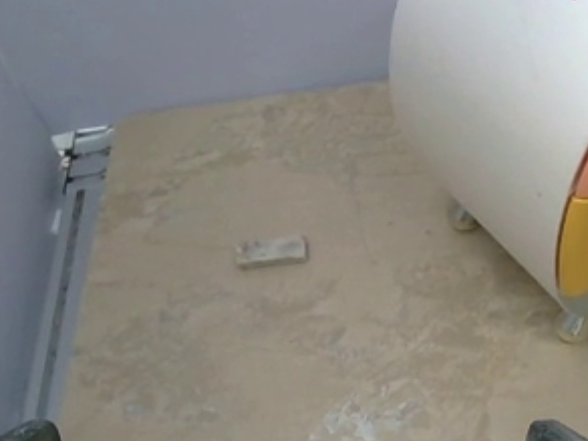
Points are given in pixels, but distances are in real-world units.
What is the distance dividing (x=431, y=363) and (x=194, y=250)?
8.70 inches

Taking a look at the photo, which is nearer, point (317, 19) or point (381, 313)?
point (381, 313)

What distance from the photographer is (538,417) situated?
49.3 cm

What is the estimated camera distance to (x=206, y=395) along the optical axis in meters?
0.554

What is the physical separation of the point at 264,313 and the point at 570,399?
0.752 feet

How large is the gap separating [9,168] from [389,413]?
395 mm

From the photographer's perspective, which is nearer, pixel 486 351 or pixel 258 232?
pixel 486 351

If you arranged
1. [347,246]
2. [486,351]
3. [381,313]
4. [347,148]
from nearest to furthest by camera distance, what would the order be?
[486,351], [381,313], [347,246], [347,148]

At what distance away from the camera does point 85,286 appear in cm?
64.4

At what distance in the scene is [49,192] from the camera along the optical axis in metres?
0.764

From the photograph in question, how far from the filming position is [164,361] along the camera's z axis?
22.83 inches

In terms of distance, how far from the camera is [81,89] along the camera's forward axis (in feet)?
2.463

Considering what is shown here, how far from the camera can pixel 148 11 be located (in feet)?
2.274

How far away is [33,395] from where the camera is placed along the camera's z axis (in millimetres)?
607

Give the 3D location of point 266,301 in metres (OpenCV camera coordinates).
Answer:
(-0.020, 0.062, 0.598)

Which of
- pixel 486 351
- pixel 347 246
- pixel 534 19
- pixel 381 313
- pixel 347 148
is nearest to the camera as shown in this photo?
pixel 534 19

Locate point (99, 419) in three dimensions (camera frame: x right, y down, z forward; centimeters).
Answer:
(-14.0, 14.4, 55.9)

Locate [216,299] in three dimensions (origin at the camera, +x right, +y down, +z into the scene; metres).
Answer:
(-0.060, 0.062, 0.609)

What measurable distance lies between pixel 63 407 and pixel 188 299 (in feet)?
0.403

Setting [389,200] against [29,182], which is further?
[29,182]

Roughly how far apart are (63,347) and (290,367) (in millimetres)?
190

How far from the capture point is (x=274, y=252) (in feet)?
2.028

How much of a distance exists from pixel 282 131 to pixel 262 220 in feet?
0.338
